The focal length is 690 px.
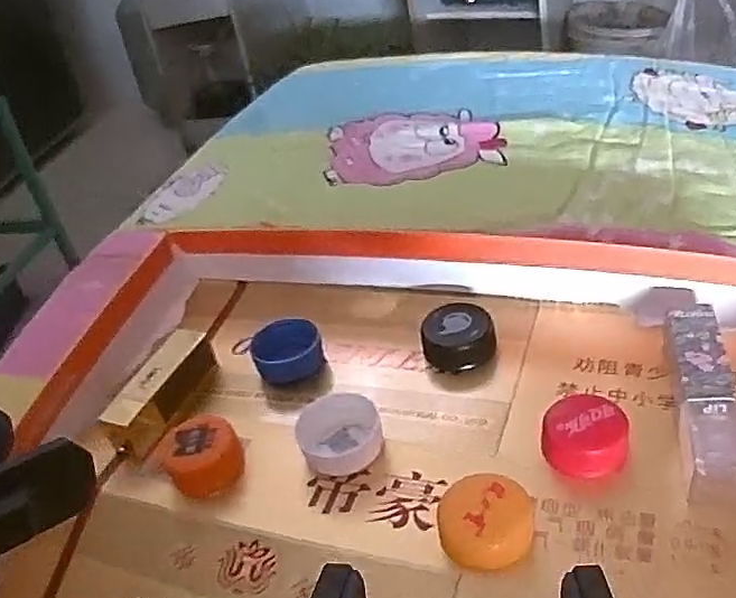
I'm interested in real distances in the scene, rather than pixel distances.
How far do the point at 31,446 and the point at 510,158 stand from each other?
11.80 inches

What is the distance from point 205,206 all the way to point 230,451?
229mm

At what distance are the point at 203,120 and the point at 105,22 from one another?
0.865m

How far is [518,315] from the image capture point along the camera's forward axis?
0.941 ft

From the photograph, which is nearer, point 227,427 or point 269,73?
point 227,427

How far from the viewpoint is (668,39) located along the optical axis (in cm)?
108.1

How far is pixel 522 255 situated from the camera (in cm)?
28.1

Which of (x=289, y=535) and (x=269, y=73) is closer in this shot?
(x=289, y=535)

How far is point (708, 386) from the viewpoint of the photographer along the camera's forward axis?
211 millimetres

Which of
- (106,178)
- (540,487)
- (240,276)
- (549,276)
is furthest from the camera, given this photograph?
(106,178)

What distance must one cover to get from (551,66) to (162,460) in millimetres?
422

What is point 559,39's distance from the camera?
162.2cm

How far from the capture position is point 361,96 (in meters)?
0.529

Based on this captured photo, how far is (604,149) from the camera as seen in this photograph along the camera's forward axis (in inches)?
15.33

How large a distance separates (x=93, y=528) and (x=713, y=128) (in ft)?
1.359

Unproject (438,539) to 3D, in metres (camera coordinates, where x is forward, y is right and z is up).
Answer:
(0.209, 0.021, -0.076)

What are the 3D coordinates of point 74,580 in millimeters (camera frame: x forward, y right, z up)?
(227, -113, -99)

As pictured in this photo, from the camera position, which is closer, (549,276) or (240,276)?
(549,276)

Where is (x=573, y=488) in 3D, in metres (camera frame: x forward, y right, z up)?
(0.212, 0.066, -0.061)

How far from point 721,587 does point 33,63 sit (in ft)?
9.427

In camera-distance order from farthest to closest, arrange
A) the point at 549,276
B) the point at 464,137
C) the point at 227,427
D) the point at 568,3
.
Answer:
the point at 568,3 → the point at 464,137 → the point at 549,276 → the point at 227,427

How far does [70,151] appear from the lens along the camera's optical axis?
251.8 cm

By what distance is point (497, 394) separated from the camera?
25.4 cm
